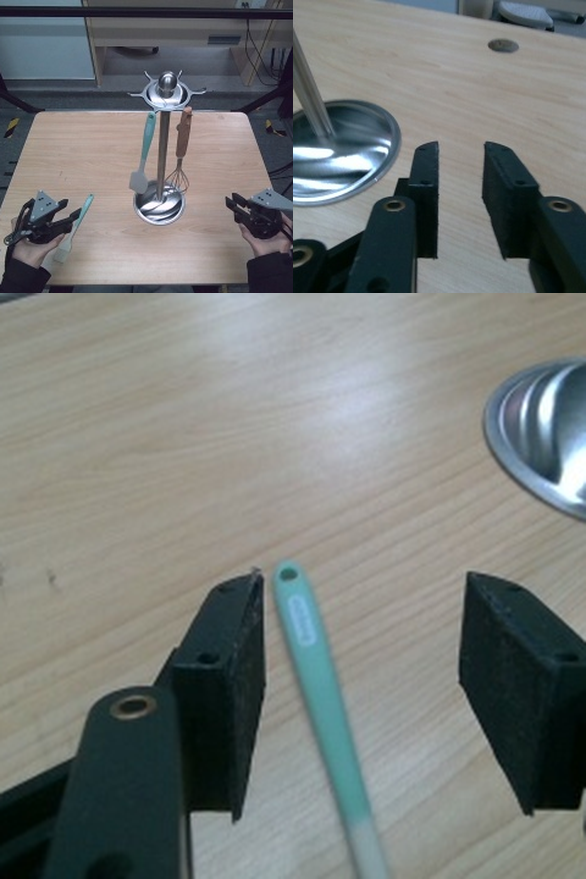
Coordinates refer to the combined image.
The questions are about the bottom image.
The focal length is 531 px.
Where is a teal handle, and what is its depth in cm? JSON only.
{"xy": [316, 660], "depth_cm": 19.5}
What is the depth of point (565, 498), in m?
0.24
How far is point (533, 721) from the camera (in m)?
0.07
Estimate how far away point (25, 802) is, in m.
0.06
